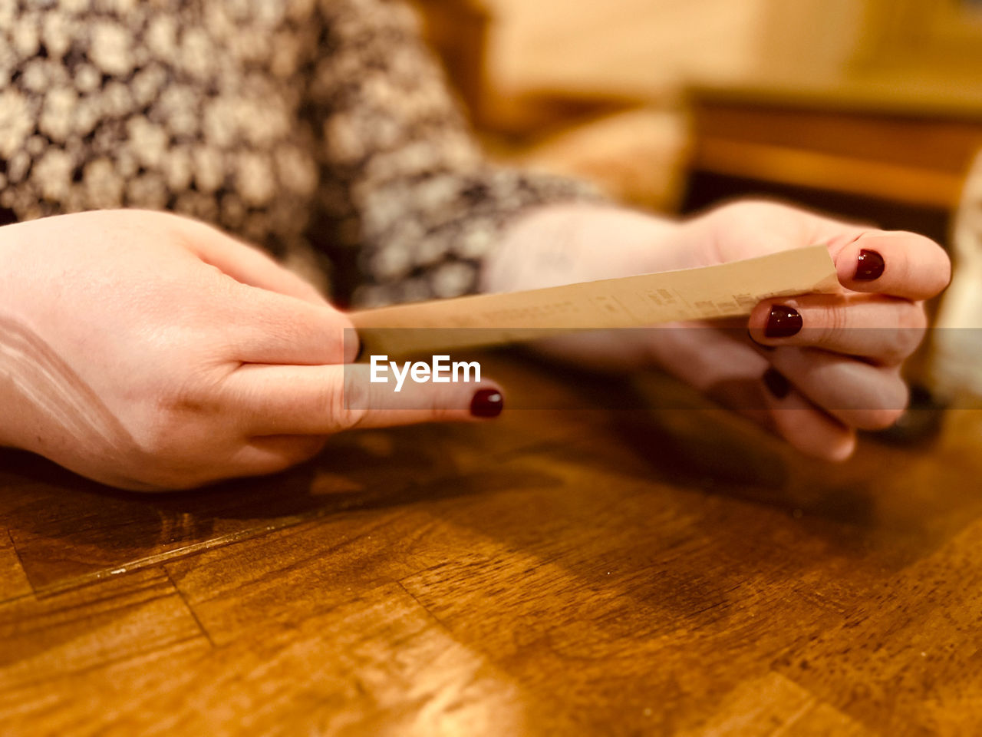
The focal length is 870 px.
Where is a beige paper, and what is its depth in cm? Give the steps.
Location: (597, 305)
Endpoints: (361, 336), (833, 273)
Span in pixels = √((833 − 361)² + (336 − 273)²) = 476 px
Real span ≈ 13.0 cm
Distance = focal length × real span ÷ span in pixels = 870 × 13.0 ÷ 476 = 23.8 cm
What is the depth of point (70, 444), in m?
0.235
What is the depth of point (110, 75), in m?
0.299
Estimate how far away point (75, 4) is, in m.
0.292
